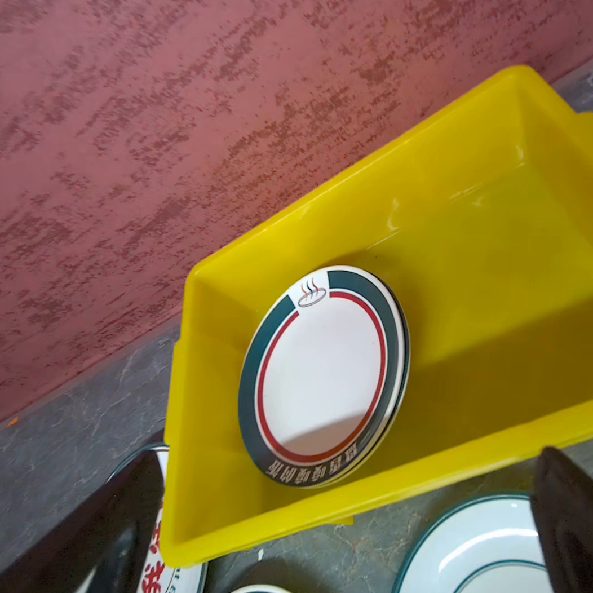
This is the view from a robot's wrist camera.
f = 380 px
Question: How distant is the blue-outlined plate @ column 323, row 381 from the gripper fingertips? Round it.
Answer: approximately 0.26 metres

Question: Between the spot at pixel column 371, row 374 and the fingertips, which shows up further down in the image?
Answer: the fingertips

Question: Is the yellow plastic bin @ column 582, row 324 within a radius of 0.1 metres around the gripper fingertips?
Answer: nope

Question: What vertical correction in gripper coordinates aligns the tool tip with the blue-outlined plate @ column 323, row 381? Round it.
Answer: down by 0.16 metres

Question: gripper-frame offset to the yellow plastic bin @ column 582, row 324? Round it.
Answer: right by 0.18 metres, then down by 0.08 metres, then forward by 0.16 metres

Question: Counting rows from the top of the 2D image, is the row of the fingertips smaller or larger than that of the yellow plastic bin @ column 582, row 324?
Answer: larger

